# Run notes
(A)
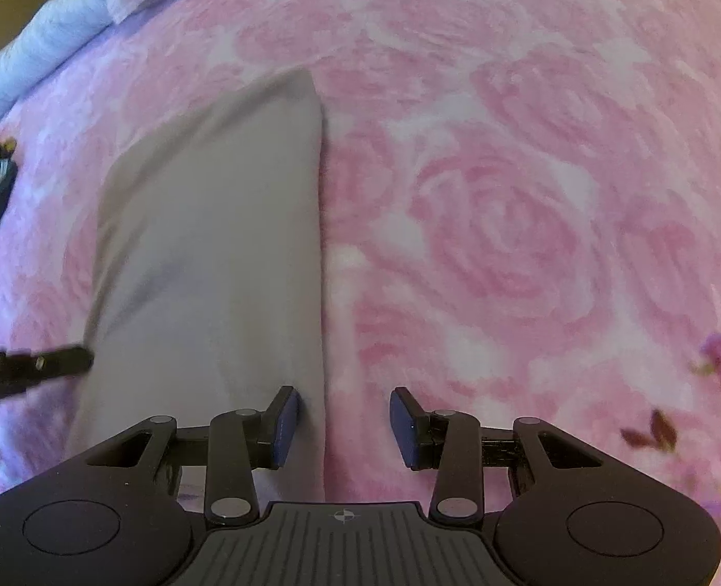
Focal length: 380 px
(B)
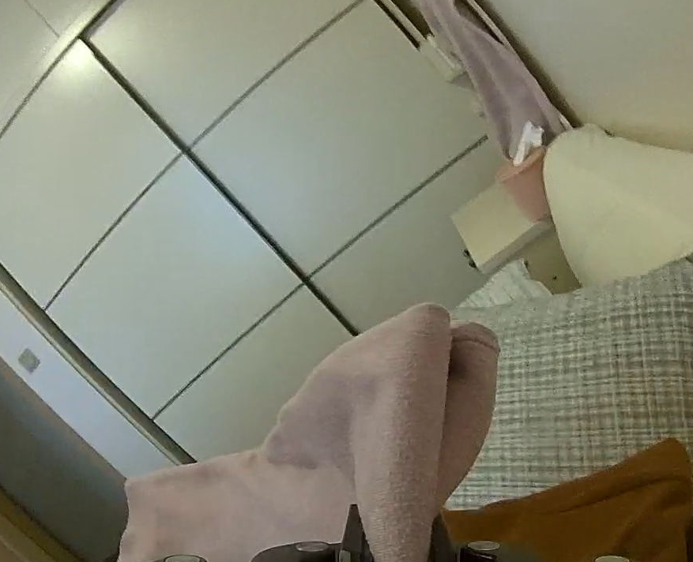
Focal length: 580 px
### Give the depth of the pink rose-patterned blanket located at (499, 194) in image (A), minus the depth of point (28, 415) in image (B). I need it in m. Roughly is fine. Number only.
-2.47

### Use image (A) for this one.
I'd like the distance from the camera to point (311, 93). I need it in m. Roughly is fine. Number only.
0.22

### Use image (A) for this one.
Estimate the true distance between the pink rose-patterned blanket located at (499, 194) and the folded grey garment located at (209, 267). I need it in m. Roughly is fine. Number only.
0.15

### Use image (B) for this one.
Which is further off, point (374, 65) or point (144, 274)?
point (144, 274)

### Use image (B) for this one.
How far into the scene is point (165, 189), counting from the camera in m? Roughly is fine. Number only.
1.96

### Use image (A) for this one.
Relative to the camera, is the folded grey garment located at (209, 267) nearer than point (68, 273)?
Yes

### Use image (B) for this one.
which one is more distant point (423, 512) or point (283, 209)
point (283, 209)

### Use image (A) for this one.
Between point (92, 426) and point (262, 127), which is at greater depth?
point (262, 127)

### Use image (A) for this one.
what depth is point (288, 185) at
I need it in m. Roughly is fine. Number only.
0.21

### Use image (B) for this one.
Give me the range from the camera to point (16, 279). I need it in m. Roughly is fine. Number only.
2.16

